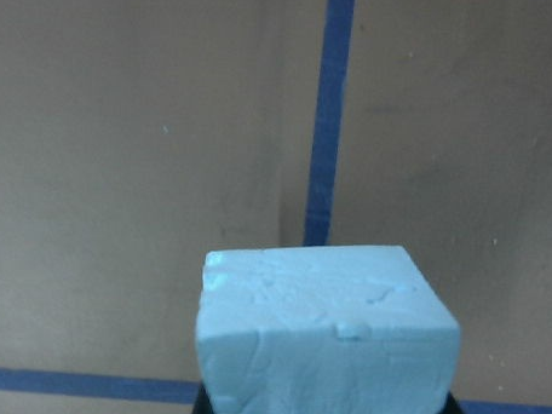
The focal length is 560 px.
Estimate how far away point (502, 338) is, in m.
0.242
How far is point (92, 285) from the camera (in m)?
0.232
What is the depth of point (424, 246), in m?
0.234
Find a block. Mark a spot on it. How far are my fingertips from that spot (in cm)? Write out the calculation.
Where the fingertips would meet: at (321, 408), depth ≈ 16.0 cm
Block: at (328, 344), depth ≈ 12.4 cm
Forward = object depth - fingertip depth = 12.4 - 16.0 = -3.6 cm
Right of the fingertips ≈ -0.1 cm
Down from the fingertips ≈ -2.8 cm
Total distance = √(forward² + right² + down²) = √((-3.6)² + (-0.1)² + (-2.8)²) = 4.6 cm
